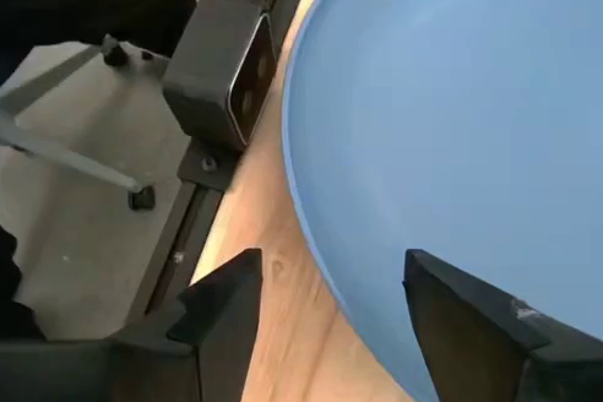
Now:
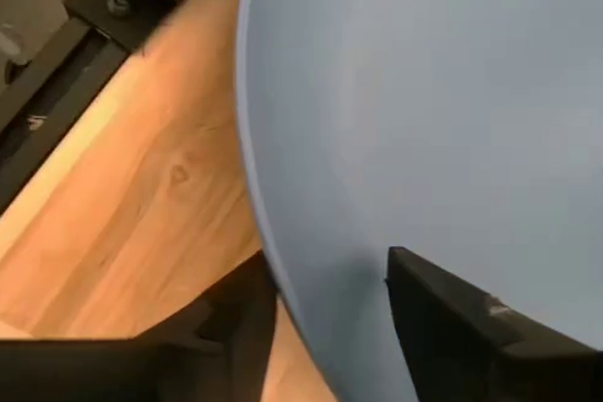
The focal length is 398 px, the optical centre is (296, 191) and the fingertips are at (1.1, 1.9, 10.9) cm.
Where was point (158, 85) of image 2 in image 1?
[246, 209]
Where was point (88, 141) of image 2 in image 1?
[213, 259]
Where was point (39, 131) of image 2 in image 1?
[182, 262]
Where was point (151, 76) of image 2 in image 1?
[240, 204]
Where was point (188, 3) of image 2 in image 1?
[250, 150]
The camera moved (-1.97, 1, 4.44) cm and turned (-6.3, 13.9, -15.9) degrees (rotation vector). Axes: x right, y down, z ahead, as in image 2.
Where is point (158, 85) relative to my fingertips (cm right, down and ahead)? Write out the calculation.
Same point in image 1: (246, 209)
Lens distortion: small
Corrected for the turn = (246, 209) rotated by (6.3, -13.9, 15.9) degrees = (147, 136)
Disparity in y = 136 - 85 = 51 px
Pixels from centre = 136 - 191 = -55 px
Depth = (focal length * move down - pixels from centre * move ahead) / disparity = (398 * 1 - (-55) * 4.44) / 51 = (398 - (-244.2)) / 51 = 642.2 / 51 = 12.6 cm
Right of the camera = (x - centre x) * depth / focal length = (158 - 296) * 12.6 / 398 = -4.4 cm
Down from the camera = (y - centre y) * depth / focal length = (85 - 191) * 12.6 / 398 = -3.4 cm
From the fingertips = (right, down, depth) - fingertips = (-4.4, -3.4, 12.6) - (1.1, 1.9, 10.9) = (-5.5, -5.3, 1.7) cm
Between the fingers? no
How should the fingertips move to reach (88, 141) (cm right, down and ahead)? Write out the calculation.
Same point in image 1: (213, 259)
Lens distortion: small
Corrected for the turn = (213, 259) rotated by (6.3, -13.9, 15.9) degrees = (96, 178)
Disparity in y = 178 - 141 = 37 px
Pixels from centre = 178 - 191 = -13 px
Depth = (focal length * move down - pixels from centre * move ahead) / disparity = (398 * 1 - (-13) * 4.44) / 37 = (398 - (-57.72)) / 37 = 455.72 / 37 = 12.3 cm
Right of the camera = (x - centre x) * depth / focal length = (88 - 296) * 12.3 / 398 = -6.4 cm
Down from the camera = (y - centre y) * depth / focal length = (141 - 191) * 12.3 / 398 = -1.5 cm
From the fingertips = (right, down, depth) - fingertips = (-6.4, -1.5, 12.3) - (1.1, 1.9, 10.9) = (-7.5, -3.4, 1.4) cm
Between the fingers? no
